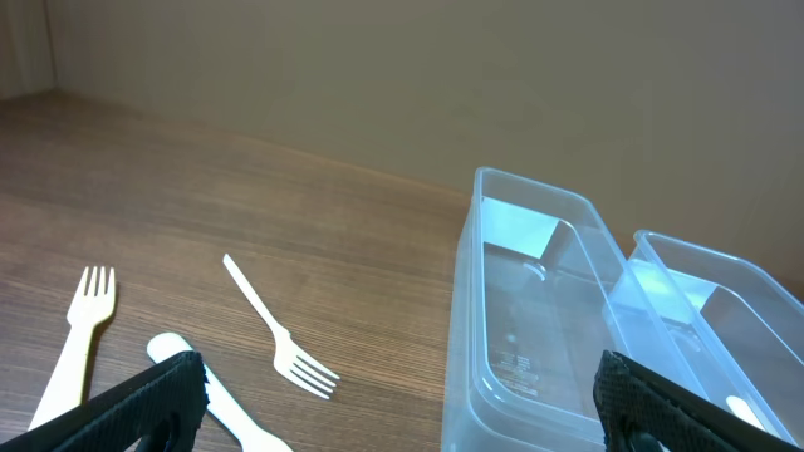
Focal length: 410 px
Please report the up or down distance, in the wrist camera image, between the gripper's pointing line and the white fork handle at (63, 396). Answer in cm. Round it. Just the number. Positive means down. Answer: 12
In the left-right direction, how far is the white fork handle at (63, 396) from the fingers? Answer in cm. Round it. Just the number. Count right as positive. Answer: -19
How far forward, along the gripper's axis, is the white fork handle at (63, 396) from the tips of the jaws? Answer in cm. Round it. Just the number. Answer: 9
